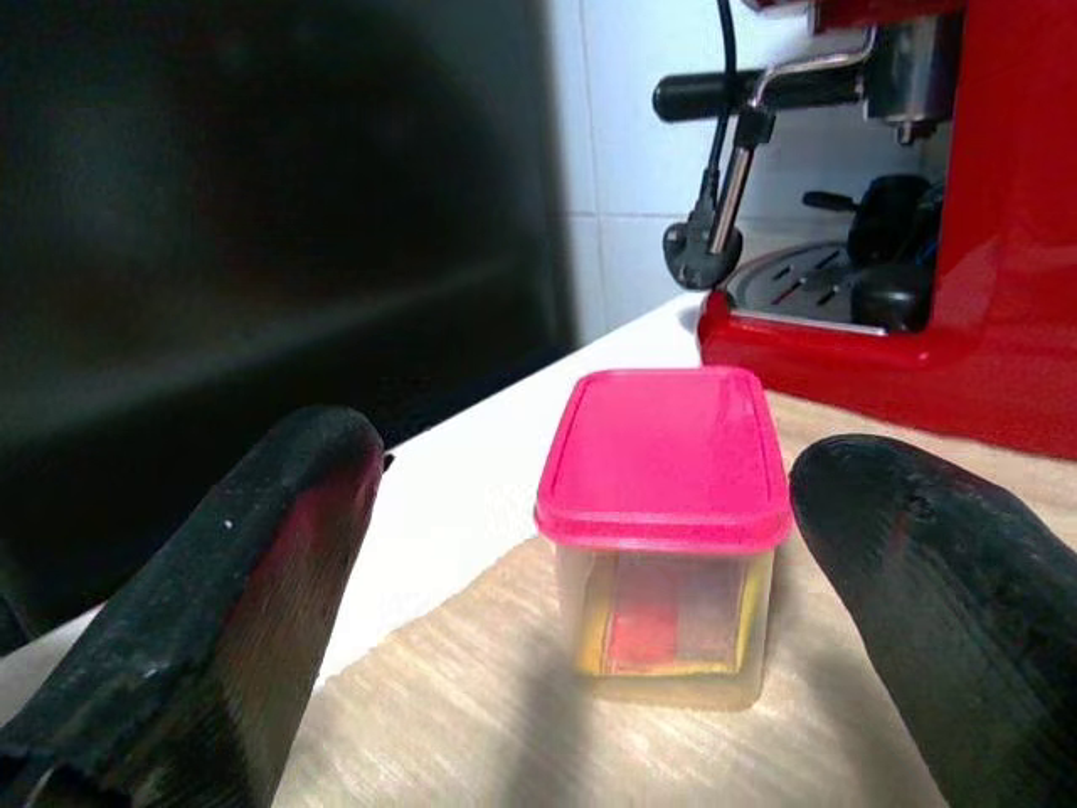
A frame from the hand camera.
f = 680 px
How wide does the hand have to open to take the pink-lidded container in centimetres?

approximately 5.8 centimeters

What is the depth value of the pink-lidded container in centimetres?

approximately 16.1 centimeters

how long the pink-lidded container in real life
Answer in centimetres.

approximately 10.2 centimeters

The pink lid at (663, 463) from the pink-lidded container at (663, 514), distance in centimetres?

approximately 2.2 centimeters

